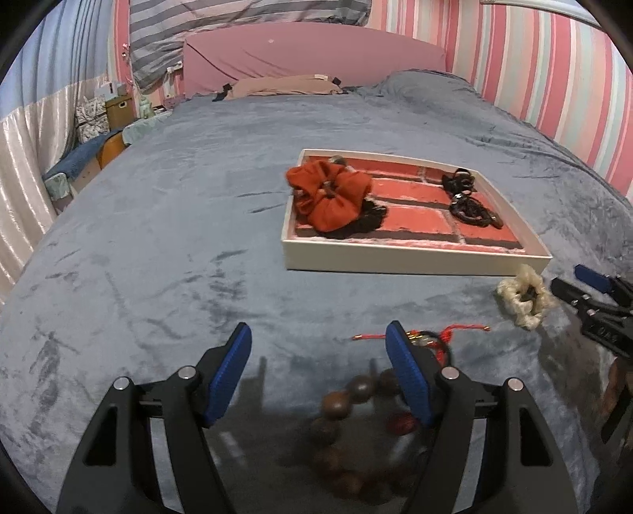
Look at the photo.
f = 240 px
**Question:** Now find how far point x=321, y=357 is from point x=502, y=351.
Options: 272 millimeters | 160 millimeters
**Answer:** 160 millimeters

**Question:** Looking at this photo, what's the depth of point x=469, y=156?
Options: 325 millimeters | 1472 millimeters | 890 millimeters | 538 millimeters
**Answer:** 538 millimeters

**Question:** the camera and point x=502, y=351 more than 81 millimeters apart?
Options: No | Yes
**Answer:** Yes

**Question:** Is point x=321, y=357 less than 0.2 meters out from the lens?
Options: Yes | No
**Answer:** Yes

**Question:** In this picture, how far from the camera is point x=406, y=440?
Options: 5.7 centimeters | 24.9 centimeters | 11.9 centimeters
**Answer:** 11.9 centimeters

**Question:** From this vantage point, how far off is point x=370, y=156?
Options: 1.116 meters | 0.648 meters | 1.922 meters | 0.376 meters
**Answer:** 0.376 meters

